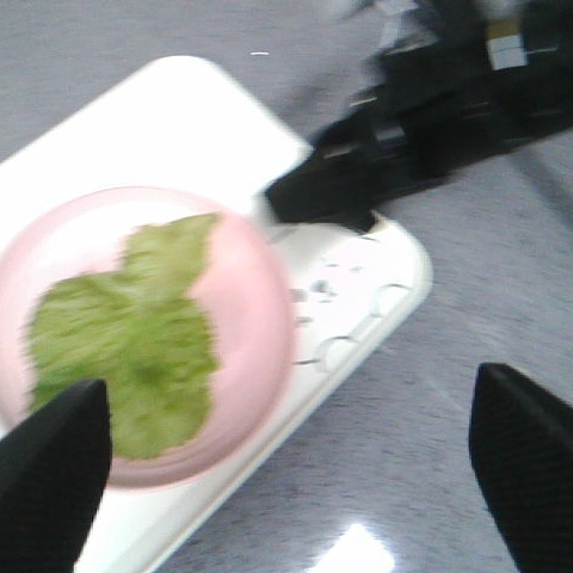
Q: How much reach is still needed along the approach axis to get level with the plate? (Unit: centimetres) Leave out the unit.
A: 26.9
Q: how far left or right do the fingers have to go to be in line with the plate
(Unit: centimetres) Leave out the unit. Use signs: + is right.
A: -2.6
